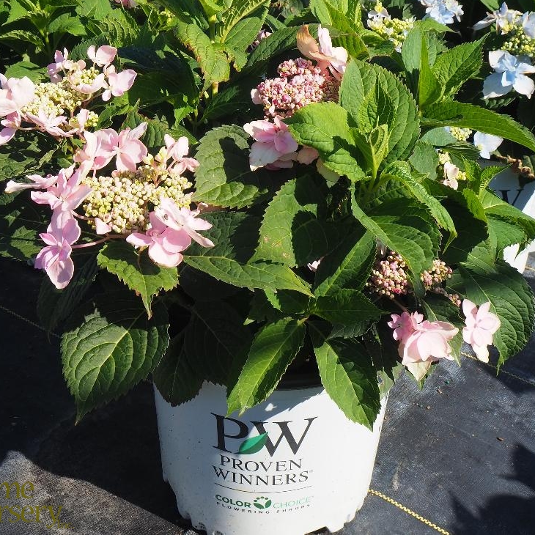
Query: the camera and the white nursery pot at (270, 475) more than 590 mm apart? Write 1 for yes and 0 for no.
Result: 1
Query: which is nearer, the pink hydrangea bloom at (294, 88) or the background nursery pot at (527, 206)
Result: The pink hydrangea bloom
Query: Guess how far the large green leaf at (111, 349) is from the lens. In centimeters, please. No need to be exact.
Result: 106 cm
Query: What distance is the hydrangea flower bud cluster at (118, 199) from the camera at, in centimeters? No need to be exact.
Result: 96 cm
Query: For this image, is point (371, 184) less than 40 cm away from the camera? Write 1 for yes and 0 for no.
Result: 0
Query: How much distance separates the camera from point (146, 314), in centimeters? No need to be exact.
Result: 109 cm
